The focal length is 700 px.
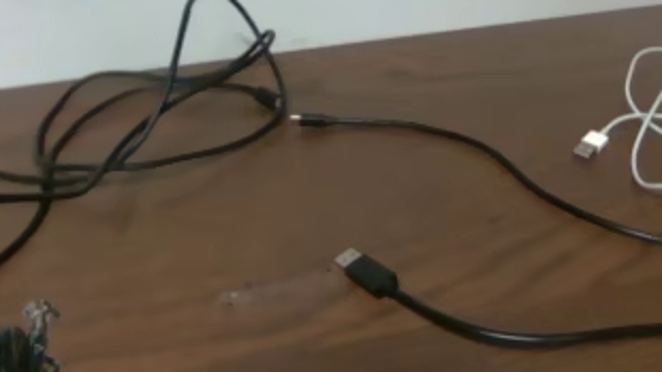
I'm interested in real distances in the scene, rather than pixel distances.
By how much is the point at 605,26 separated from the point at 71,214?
1.600ft

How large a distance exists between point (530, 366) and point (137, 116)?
0.35m

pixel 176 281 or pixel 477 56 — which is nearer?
pixel 176 281

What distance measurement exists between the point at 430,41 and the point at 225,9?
185 millimetres

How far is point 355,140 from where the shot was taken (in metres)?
0.49

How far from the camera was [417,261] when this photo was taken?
37.6 centimetres

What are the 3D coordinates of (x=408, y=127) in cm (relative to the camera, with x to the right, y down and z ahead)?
(5.7, -4.3, 49.7)

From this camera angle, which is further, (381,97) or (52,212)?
(381,97)

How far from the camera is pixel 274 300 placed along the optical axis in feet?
1.18

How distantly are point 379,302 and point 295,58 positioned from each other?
31.1 centimetres

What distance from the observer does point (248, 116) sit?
1.726 feet

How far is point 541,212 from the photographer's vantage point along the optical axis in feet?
1.32

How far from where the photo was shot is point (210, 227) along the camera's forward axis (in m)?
0.41

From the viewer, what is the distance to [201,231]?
411mm

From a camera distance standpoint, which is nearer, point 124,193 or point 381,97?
point 124,193

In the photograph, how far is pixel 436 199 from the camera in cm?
42.1

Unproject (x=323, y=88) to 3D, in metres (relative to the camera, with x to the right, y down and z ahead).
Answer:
(-0.005, -0.079, 0.556)
